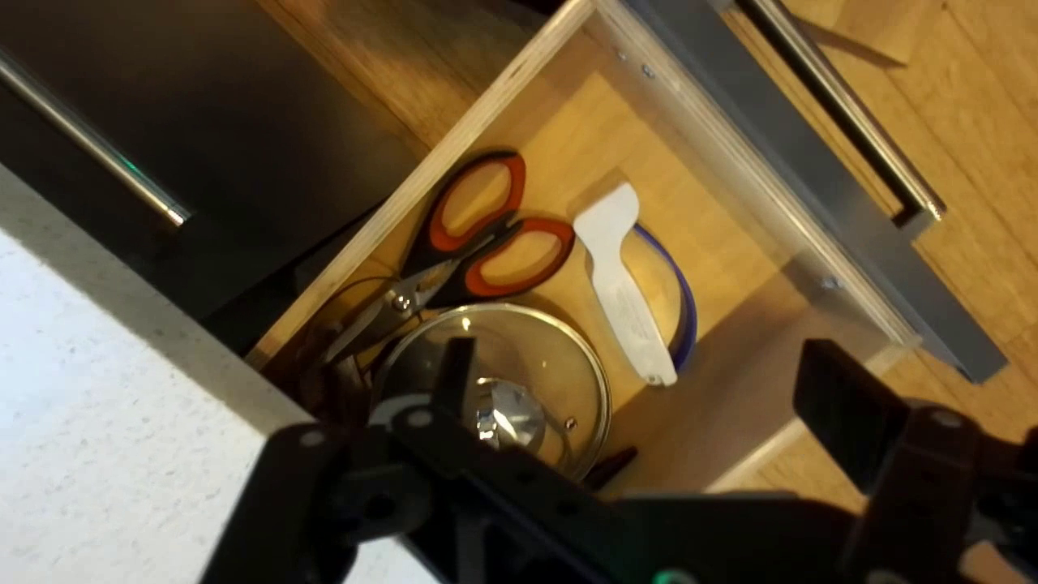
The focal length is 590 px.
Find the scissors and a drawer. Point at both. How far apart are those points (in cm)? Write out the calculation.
Scissors: pixel (448, 256), depth ≈ 41.3 cm
Drawer: pixel (636, 100), depth ≈ 38.2 cm
Offset across the image ≈ 15.8 cm
Depth offset = 41.3 − 38.2 = 3.1 cm
Total distance = √(offset across the image² + depth offset²) = √(15.8² + 3.1²) = 16.1 cm
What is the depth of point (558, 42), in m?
0.29
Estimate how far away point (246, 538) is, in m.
0.08
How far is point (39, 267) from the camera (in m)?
0.26
